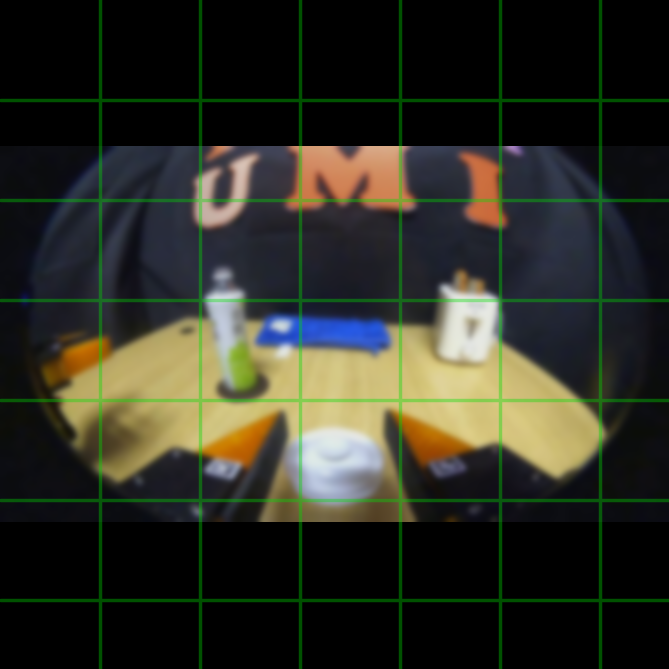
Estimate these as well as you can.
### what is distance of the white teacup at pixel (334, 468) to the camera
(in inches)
5.0 inches

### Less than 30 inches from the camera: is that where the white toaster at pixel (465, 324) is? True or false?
True

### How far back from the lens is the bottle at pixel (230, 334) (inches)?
10.8 inches

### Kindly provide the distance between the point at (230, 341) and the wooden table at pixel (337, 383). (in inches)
7.8 inches

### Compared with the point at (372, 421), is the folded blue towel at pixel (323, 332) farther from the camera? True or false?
True

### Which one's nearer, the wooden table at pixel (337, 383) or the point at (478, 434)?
The point at (478, 434)

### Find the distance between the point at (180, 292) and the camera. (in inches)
23.8 inches

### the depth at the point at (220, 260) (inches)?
23.5 inches

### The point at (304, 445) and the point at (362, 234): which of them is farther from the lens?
The point at (362, 234)

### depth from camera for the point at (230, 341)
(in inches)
10.9 inches

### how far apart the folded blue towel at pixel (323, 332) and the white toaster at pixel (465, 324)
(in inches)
13.8 inches

